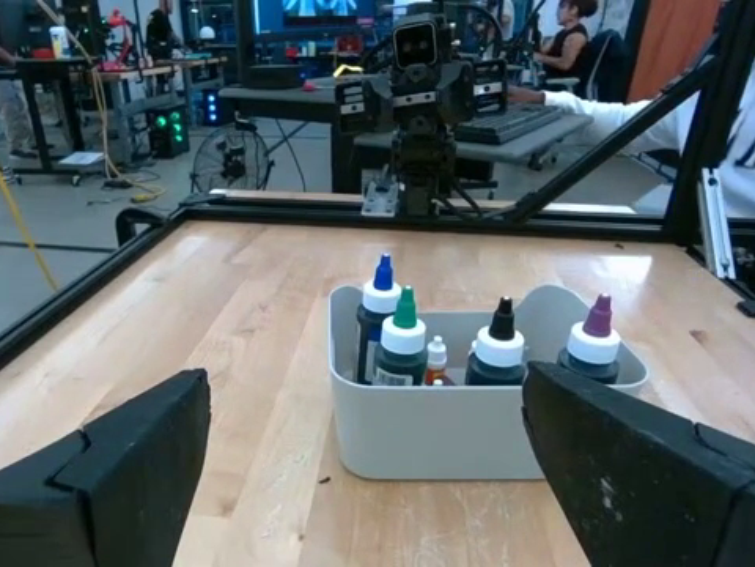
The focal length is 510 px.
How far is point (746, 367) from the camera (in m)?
0.432
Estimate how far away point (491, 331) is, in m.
0.304
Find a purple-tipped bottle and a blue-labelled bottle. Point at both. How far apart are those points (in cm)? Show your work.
Purple-tipped bottle: pixel (589, 355), depth: about 29.3 cm
Blue-labelled bottle: pixel (497, 369), depth: about 29.8 cm
Offset in the image plane: about 5.2 cm
Depth offset = 29.8 - 29.3 = 0.5 cm
Total distance = sqrt(offset in the image plane^2 + depth offset^2) = sqrt(5.2^2 + 0.5^2) = 5.2 cm
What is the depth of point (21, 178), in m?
4.034
